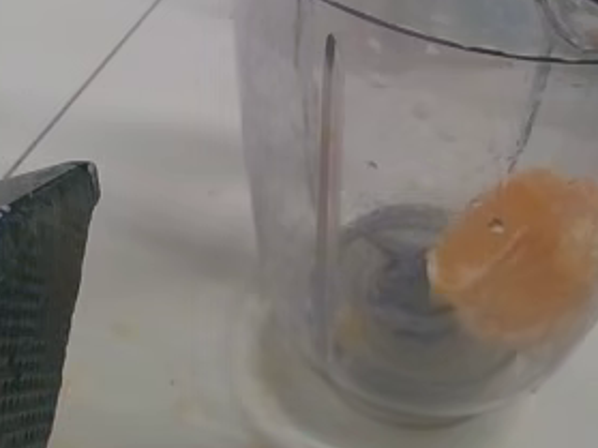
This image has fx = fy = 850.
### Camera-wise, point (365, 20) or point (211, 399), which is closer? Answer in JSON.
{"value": "point (365, 20)"}

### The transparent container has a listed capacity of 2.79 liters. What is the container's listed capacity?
2.79 liters

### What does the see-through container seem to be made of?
It seems to be made of clear plastic or glass.

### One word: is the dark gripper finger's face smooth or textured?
Textured

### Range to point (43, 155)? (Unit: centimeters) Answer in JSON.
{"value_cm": 34.2}

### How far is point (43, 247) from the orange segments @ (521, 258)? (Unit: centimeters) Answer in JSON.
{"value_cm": 13.7}

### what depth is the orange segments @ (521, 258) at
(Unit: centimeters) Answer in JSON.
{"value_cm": 19.6}

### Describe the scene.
A clear container stands on a pale surface, with a peeled orange piece of what looks like citrus fruit inside it on the right. A dark, textured gripper finger comes in from the left edge. A thin dark line crosses the surface at the upper left.

